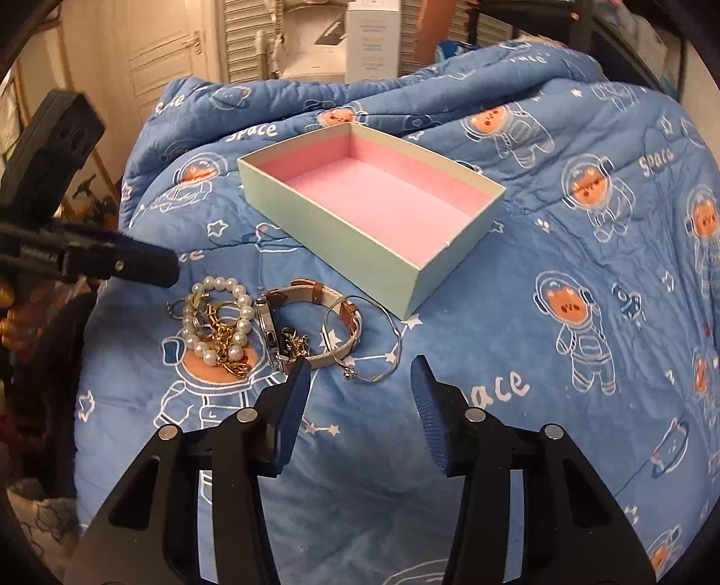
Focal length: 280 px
Which of the spot at pixel (312,93) and the spot at pixel (456,398) is at the greater distance from the camera?
=> The spot at pixel (312,93)
From this vantage point, how far off is the spot at pixel (549,409)?
=> 133 millimetres
From the camera, how far is the spot at pixel (511,177)?
=> 276 millimetres
Depth comparison between the spot at pixel (426,56) and the spot at pixel (544,179): which is farther?
=> The spot at pixel (426,56)
